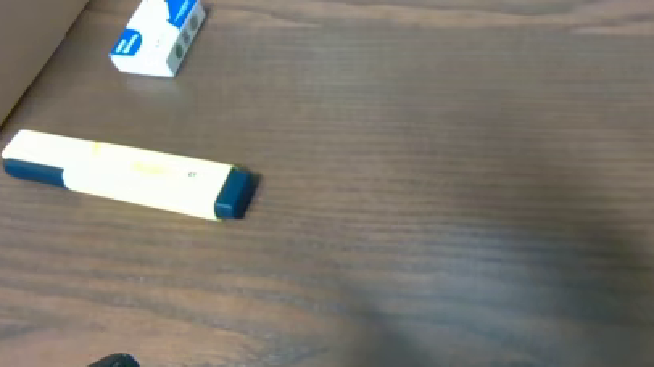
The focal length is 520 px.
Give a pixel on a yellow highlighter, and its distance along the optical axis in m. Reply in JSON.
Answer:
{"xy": [124, 173], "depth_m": 0.242}

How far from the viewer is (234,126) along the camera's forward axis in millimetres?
266

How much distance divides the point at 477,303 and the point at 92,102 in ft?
0.725

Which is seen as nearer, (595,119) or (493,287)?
(493,287)

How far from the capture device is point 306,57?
28.8 centimetres

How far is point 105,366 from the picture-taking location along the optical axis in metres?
0.091

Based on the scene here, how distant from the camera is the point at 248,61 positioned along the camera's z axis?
0.956 ft

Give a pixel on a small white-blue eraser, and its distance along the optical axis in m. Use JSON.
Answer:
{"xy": [160, 36], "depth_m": 0.292}

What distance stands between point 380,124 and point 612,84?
11.8cm

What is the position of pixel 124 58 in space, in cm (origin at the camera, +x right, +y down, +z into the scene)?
(-10.3, -6.4, 28.8)

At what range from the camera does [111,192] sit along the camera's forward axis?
243 millimetres

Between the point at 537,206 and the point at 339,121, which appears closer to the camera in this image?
the point at 537,206

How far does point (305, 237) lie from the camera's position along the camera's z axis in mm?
224

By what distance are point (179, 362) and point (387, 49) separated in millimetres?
184

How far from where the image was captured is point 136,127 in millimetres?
275

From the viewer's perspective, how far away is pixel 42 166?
25.2cm

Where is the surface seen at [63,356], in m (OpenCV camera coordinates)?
(-0.100, 0.067, 0.211)

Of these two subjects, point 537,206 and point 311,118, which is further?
point 311,118

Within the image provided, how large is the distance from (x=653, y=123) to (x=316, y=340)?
0.183 metres
